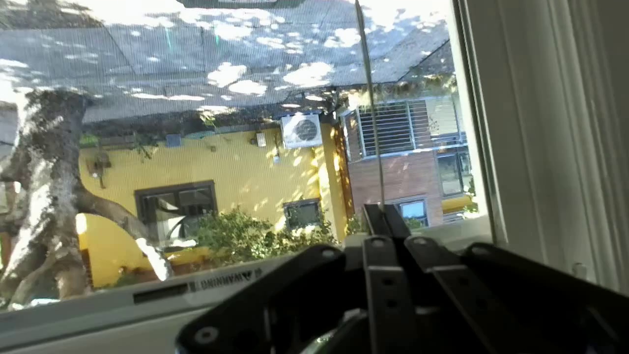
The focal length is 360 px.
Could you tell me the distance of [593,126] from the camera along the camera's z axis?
1.031 feet

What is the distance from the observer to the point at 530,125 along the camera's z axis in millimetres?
343

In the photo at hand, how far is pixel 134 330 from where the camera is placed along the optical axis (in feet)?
0.82

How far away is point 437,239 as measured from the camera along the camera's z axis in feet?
1.13

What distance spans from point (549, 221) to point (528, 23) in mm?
189

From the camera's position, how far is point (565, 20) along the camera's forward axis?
0.32 metres

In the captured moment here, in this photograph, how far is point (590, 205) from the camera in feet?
1.04

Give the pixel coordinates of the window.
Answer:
(236, 157)

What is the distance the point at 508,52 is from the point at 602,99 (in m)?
0.09

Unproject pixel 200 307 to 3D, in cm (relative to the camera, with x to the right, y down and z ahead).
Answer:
(-9.1, 10.0, 28.3)

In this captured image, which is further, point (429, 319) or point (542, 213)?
point (542, 213)

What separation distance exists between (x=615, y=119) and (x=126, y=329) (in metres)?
0.42

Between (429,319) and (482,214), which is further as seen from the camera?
(482,214)

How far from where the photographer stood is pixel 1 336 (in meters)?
0.25

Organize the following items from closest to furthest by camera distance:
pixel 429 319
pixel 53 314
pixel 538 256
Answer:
pixel 429 319 < pixel 53 314 < pixel 538 256

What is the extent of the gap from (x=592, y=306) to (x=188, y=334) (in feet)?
0.34

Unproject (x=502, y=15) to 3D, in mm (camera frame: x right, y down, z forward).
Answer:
(178, -157, 345)

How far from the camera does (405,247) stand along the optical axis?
0.421ft
